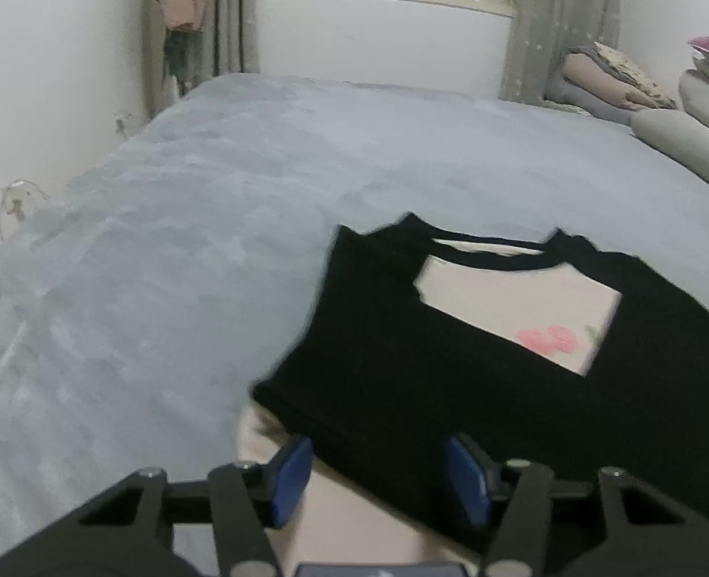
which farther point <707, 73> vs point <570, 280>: point <707, 73>
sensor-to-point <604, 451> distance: 179 mm
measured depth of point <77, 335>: 239 mm
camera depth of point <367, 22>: 2104 mm
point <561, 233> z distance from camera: 381 mm
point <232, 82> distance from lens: 1175 mm
